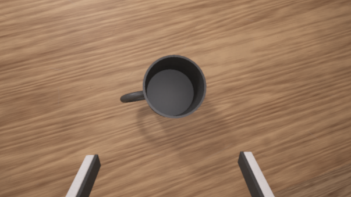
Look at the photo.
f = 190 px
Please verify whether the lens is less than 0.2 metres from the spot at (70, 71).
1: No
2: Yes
1: No
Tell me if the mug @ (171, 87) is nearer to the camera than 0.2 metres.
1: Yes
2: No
2: No
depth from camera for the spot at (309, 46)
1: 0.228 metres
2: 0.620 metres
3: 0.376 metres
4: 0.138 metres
3: 0.376 metres
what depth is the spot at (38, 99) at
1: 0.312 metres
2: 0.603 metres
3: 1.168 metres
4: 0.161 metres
1: 0.312 metres
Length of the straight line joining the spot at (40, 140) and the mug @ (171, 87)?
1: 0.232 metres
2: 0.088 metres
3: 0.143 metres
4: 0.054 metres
1: 0.232 metres
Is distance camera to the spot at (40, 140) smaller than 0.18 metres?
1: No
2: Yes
1: No
